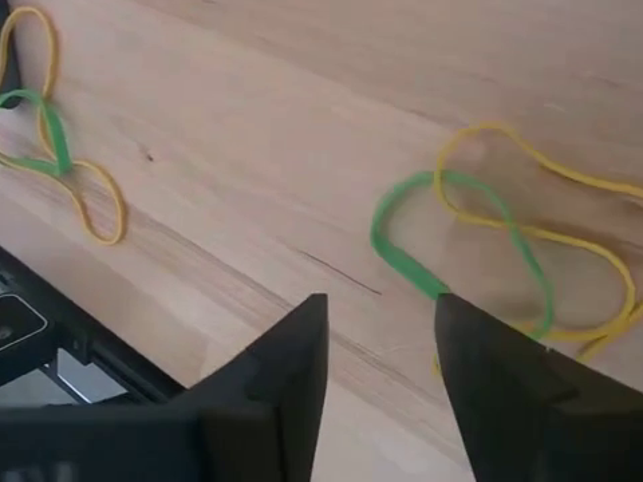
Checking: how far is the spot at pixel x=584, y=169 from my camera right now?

11.8 cm

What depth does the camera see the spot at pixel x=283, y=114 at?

16.6 cm

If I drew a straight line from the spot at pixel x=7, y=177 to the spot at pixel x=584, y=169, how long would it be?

32.3 cm

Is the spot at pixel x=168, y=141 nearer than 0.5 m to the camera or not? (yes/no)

Yes

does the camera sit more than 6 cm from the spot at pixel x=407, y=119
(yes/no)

Yes

